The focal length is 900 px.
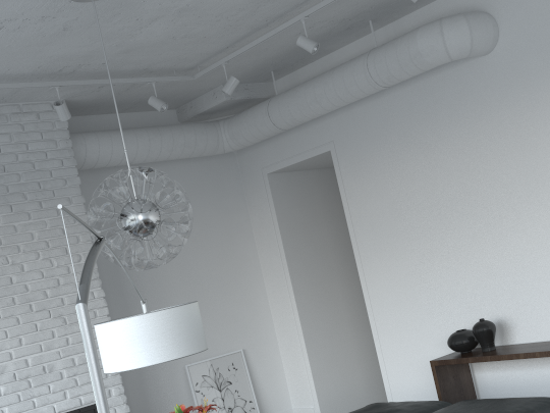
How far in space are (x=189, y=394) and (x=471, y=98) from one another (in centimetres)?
364

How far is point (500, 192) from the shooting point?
648 cm

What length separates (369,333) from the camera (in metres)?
8.98

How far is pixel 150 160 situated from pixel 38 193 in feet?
3.94

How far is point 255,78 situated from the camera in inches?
315

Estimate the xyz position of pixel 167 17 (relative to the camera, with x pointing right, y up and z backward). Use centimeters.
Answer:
(-68, 119, -574)

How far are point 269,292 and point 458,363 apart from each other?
2.74 m

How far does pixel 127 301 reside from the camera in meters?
7.92

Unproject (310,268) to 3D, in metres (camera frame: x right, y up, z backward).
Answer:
(0.34, -0.60, -8.69)

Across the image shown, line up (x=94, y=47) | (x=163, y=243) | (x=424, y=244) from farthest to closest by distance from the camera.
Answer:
1. (x=424, y=244)
2. (x=94, y=47)
3. (x=163, y=243)

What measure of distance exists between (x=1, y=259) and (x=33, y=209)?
46cm

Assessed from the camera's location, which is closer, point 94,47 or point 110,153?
point 94,47

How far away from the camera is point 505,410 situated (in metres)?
5.03

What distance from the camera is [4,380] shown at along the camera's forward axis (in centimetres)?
655

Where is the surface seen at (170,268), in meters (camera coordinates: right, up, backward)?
(-0.94, -0.56, -8.23)

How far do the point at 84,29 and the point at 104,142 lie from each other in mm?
2027

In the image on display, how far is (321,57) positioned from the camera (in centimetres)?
778

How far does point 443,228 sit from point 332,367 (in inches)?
90.0

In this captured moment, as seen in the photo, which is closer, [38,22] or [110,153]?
[38,22]

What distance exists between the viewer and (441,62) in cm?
637

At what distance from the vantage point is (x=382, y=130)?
7324 mm

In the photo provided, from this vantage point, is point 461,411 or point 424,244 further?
point 424,244

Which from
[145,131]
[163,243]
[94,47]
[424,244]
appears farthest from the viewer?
[145,131]
